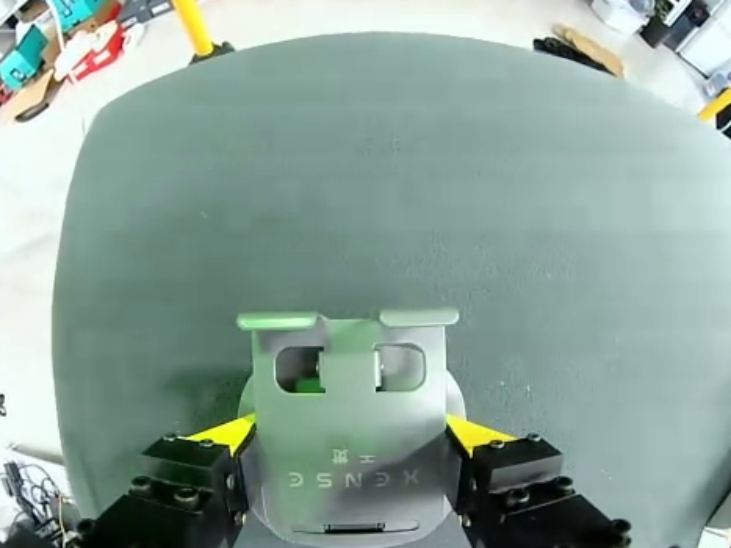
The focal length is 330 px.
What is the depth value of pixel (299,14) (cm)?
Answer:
about 45.2cm
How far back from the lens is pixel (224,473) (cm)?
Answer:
about 7.1cm
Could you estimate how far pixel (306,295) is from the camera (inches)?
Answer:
about 5.5in
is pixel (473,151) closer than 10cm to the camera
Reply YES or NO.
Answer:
NO
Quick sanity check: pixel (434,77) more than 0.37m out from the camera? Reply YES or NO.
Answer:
NO
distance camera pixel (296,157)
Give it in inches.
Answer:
about 6.1in
